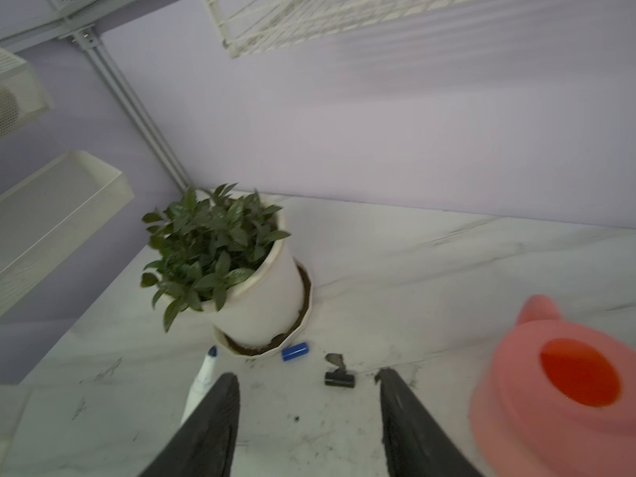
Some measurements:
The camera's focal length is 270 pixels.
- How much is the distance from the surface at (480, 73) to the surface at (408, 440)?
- 0.356 m
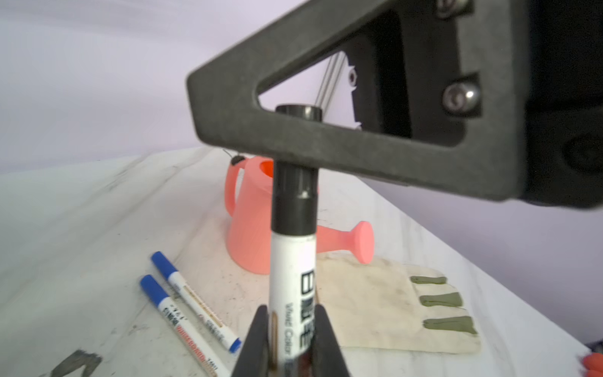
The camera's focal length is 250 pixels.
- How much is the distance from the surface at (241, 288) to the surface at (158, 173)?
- 0.233 m
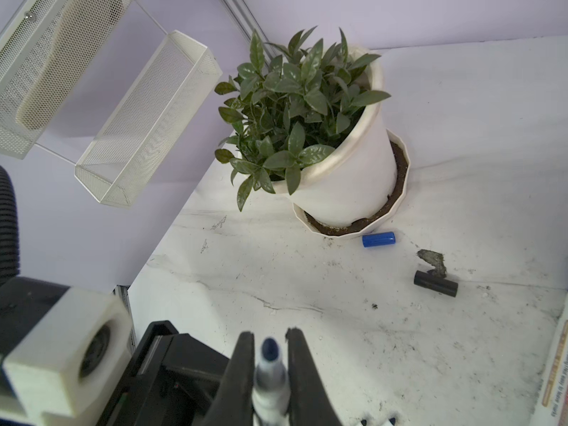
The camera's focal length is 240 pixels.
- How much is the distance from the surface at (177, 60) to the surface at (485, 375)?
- 0.643 m
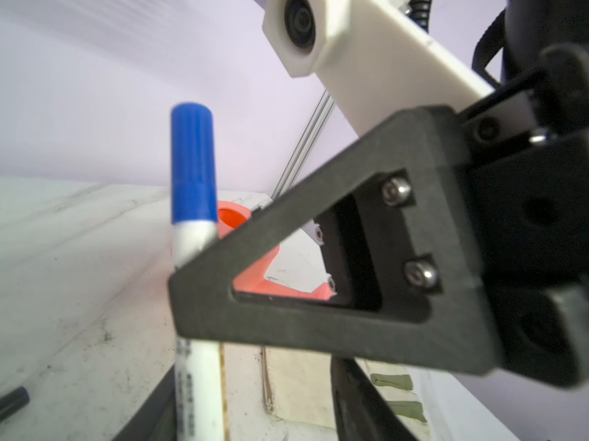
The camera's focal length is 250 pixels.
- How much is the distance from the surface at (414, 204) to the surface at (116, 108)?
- 0.430 m
